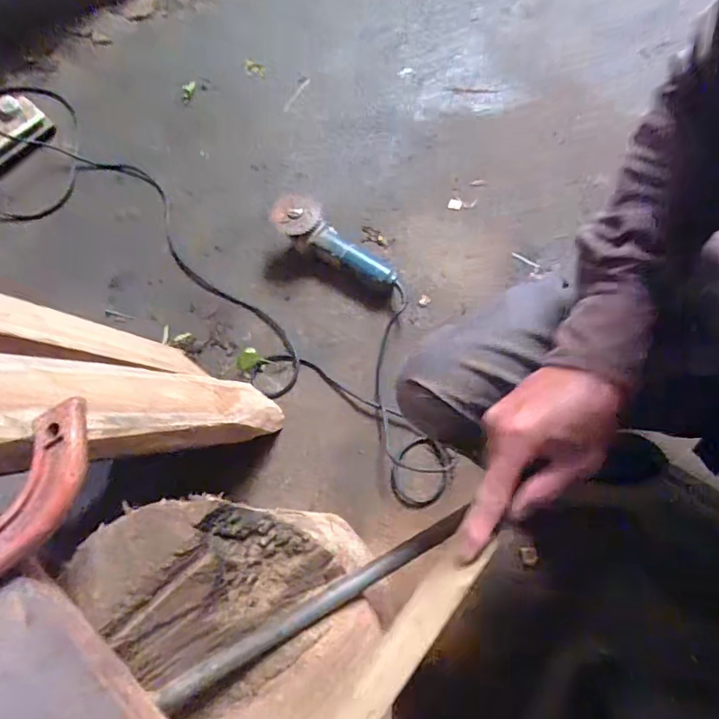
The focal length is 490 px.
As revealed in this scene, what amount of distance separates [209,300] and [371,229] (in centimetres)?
36.8

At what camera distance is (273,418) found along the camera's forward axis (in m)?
0.84

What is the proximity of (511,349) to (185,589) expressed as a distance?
1.240 feet

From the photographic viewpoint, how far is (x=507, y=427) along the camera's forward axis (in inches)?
13.44

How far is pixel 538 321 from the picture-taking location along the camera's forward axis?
0.46m

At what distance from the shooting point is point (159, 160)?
1.28m

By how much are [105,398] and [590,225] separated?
0.51 meters

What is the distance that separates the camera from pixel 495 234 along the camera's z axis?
103.7 centimetres

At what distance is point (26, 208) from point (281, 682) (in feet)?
3.89

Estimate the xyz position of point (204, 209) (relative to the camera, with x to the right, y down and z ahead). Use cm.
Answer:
(-35.4, -34.2, 112.7)

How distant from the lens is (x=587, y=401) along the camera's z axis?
33.8cm

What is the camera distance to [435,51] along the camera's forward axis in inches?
48.82

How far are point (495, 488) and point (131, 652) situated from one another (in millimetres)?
381

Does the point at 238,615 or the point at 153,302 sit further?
the point at 153,302

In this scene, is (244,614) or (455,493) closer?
(244,614)

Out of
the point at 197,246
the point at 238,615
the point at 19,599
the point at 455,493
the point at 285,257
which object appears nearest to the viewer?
the point at 19,599

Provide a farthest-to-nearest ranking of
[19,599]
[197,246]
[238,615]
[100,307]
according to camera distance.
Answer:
[100,307]
[197,246]
[238,615]
[19,599]

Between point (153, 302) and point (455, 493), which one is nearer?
point (455, 493)

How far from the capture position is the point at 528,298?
48.8 centimetres

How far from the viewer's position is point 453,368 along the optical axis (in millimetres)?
450

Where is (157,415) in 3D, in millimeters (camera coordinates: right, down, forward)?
(-237, 66, 580)

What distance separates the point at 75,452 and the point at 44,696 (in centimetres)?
16.7

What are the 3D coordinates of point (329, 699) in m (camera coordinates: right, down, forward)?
(-0.029, 0.322, 0.467)
